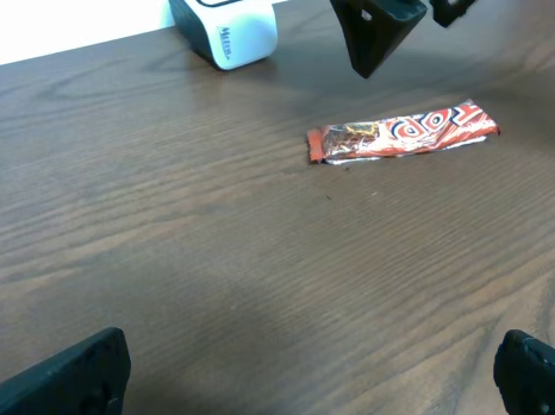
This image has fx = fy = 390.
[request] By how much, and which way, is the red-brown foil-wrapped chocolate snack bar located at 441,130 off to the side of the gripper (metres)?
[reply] right: 0.118 metres
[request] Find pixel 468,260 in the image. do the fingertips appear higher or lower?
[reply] lower
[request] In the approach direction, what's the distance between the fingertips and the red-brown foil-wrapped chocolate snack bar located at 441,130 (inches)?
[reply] 10.9 inches
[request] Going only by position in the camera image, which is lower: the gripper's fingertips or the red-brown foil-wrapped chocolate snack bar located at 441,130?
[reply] the gripper's fingertips
